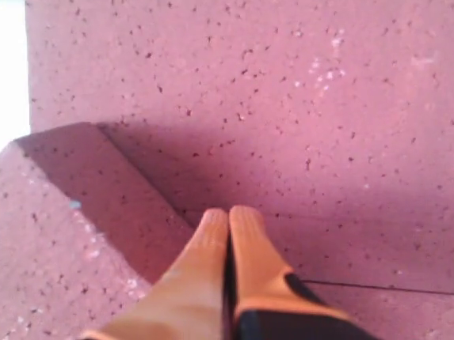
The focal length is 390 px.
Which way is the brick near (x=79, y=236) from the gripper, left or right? left
